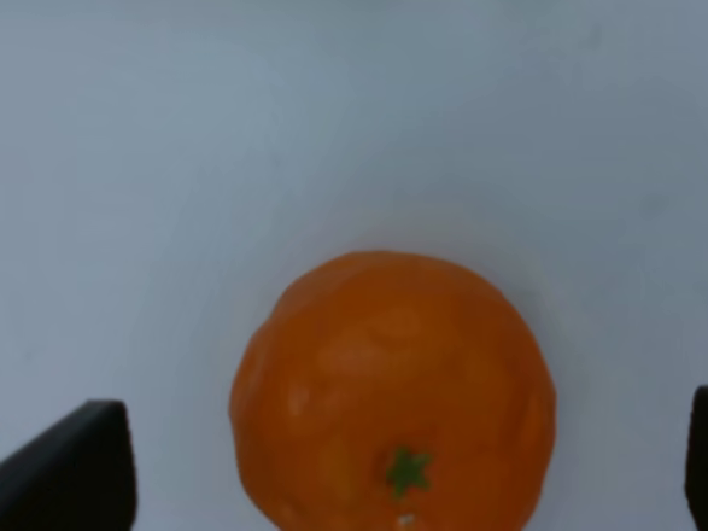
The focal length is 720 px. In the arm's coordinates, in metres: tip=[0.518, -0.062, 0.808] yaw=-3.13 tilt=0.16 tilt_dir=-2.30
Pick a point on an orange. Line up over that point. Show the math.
Orange: at (392, 385)
Spot straight below the gripper: (399, 389)
Gap right in the image ≈ -0.001 m
Gap up in the image ≈ 0.001 m
Image right, in the arm's axes = (cos(yaw), sin(yaw)) = (cos(-3.13), sin(-3.13)) = (-1.000, -0.012)
Image up, in the arm's axes = (-sin(yaw), cos(yaw)) = (0.012, -1.000)
Move = gap right × image right + gap up × image up = -0.001 × (-1.000, -0.012) + 0.001 × (0.012, -1.000) = (0.001, -0.001) m
Target = tip + move = (0.518, -0.062) + (0.001, -0.001) = (0.519, -0.063) m
Length of the move = √(0.001² + (-0.001)²) = 0.001 m
Already lined up (within 0.02 m)? 0.001 < 0.02, so yes
